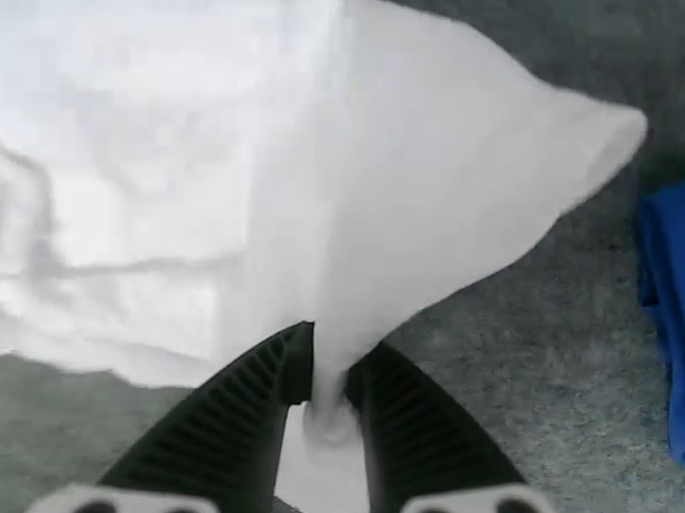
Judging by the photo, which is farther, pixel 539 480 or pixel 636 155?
pixel 539 480

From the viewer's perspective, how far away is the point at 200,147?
16.5 cm

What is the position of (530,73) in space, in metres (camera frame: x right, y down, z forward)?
(0.060, -0.058, 0.162)

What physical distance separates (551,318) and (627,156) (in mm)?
65

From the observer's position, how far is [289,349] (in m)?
0.119

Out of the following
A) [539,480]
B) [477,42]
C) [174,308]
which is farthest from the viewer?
[539,480]

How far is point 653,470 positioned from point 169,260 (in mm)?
220

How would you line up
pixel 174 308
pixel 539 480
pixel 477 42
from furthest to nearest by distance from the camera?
1. pixel 539 480
2. pixel 174 308
3. pixel 477 42

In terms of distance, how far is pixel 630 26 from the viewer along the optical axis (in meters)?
0.157

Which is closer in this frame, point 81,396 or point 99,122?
point 99,122

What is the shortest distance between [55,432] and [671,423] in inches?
9.57

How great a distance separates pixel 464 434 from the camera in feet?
0.299

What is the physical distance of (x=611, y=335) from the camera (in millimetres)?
198

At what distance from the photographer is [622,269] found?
7.42 inches

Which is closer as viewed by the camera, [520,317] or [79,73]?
[79,73]

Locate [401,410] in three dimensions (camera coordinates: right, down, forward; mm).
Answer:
(11, 30, 99)

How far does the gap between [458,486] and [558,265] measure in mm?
128

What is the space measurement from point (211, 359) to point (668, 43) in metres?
0.185

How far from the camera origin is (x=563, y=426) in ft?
0.700

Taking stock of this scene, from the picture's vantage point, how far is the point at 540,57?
0.160 m

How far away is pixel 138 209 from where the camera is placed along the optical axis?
171mm

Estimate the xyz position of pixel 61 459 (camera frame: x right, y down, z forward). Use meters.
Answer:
(-0.116, 0.084, 0.216)
